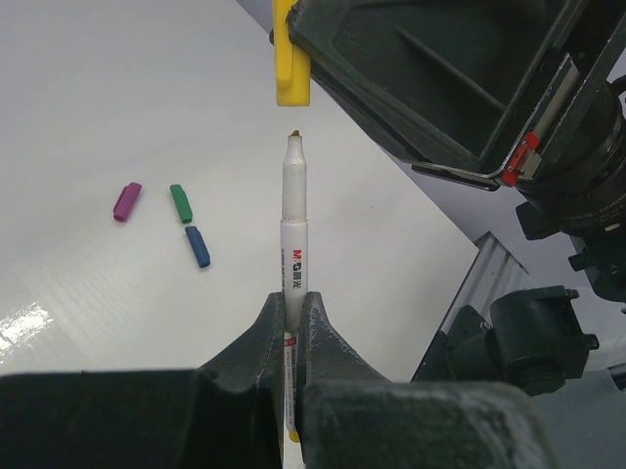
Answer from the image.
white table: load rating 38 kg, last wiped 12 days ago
1. In this photo, does the pale pen at [293, 225] lie less than 30 centimetres from the point the shot was taken from?
Yep
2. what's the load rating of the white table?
38 kg
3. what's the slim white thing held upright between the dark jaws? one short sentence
It's a marker pen with its tip exposed.
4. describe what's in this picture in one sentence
A dark gripper holds a white marker upright over a white table, with a yellow piece held by another robot arm just above its tip and small pink, green and blue pieces lying to the left.
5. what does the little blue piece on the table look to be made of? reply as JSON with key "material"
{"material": "plastic"}
